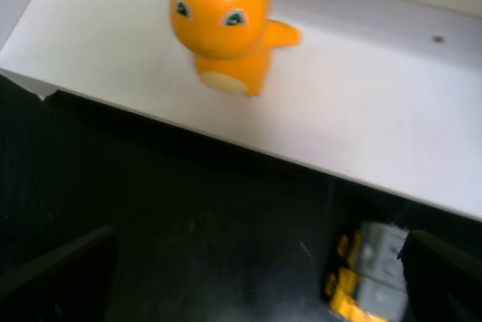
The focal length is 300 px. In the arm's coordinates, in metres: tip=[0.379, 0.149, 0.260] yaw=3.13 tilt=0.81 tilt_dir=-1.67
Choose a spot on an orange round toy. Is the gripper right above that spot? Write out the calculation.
Orange round toy: pixel (227, 35)
Spot straight below the gripper: (237, 263)
Offset right in the picture ≈ -0.014 m
Offset up in the picture ≈ 0.131 m
Picture right, in the arm's axes = (cos(yaw), sin(yaw)) = (cos(3.13), sin(3.13)) = (-1.000, 0.012)
Picture up, in the arm's axes = (-sin(yaw), cos(yaw)) = (-0.012, -1.000)
Move = offset right × picture right + offset up × picture up = -0.014 × (-1.000, 0.012) + 0.131 × (-0.012, -1.000) = (0.012, -0.131) m
New position = tip + move = (0.379, 0.149) + (0.012, -0.131) = (0.391, 0.018) m
Distance to move = √(0.012² + (-0.131)²) = 0.132 m
Lined up (within 0.02 m)? 0.132 ≥ 0.02, so no
